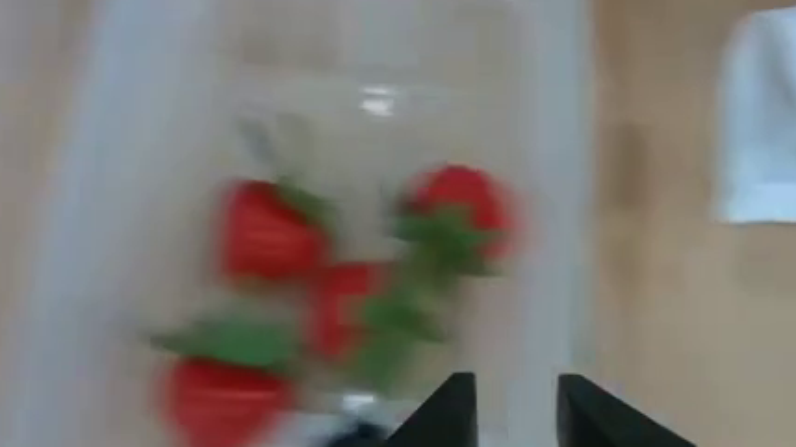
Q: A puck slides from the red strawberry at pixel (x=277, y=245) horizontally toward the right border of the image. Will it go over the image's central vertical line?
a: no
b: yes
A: b
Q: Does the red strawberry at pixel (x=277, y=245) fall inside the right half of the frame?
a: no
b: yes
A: a
